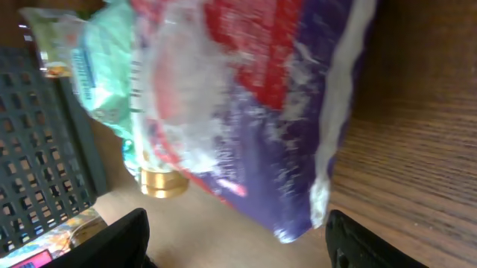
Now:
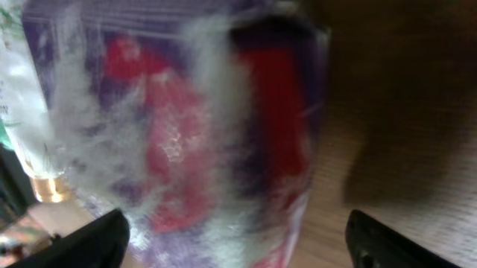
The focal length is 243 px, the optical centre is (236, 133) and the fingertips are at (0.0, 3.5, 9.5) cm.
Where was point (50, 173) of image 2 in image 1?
[163, 168]
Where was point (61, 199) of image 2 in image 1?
[165, 198]
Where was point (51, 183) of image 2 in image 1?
[159, 177]
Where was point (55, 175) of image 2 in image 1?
[168, 170]
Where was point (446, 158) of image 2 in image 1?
out of view
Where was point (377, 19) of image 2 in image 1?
out of view
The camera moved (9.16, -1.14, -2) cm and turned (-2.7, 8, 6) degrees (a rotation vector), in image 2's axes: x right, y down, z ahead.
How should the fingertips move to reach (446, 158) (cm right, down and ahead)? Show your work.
Match in image 1: out of view, so can't triangulate
Depth ~ 7.9 cm
Right of the camera = (x - centre x) * depth / focal length = (446 - 236) * 7.9 / 243 = 6.8 cm
Down from the camera = (y - centre y) * depth / focal length = (158 - 133) * 7.9 / 243 = 0.8 cm
From the fingertips = (right, down, depth) - fingertips = (6.8, 0.8, 7.9) - (0.0, 3.5, 9.5) = (6.8, -2.7, -1.6) cm
Would closing now pinch that exact spot? no
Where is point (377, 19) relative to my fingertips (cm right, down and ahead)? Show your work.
Match in image 1: out of view, so can't triangulate
Depth ~ 7.5 cm
Right of the camera = (x - centre x) * depth / focal length = (377 - 236) * 7.5 / 243 = 4.4 cm
Down from the camera = (y - centre y) * depth / focal length = (19 - 133) * 7.5 / 243 = -3.5 cm
From the fingertips = (right, down, depth) - fingertips = (4.4, -3.5, 7.5) - (0.0, 3.5, 9.5) = (4.4, -7.0, -2.0) cm
Would closing now pinch that exact spot? no
